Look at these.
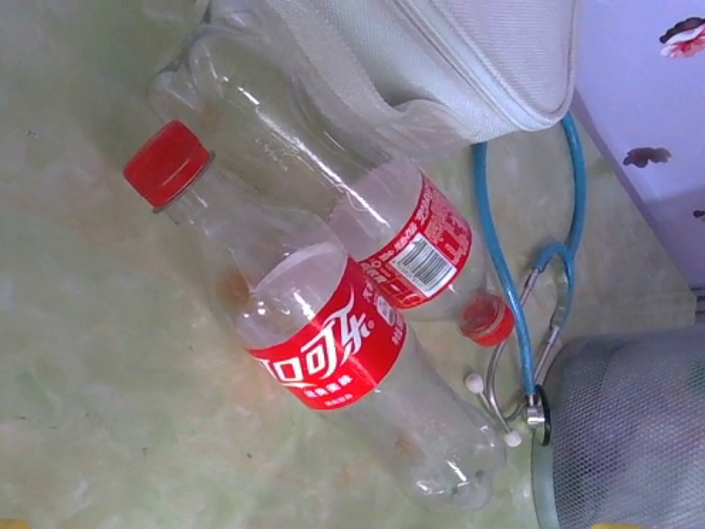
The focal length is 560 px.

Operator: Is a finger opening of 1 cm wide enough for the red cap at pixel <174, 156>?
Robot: No
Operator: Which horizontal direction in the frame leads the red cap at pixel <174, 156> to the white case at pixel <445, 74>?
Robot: Right
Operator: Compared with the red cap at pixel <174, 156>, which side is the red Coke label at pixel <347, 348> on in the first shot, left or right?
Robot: Right
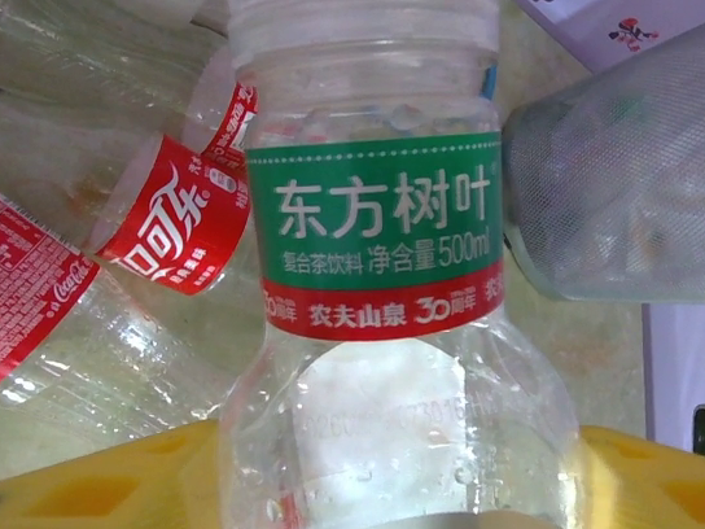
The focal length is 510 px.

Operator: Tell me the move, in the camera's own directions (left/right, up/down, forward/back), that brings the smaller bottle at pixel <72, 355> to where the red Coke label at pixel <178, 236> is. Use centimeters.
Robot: 3.3 cm to the right, then 4.6 cm up, then 1.9 cm forward
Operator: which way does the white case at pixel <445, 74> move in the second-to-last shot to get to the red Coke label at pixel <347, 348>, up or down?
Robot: Down
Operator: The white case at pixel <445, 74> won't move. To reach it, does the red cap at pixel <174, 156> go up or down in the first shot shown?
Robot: Up
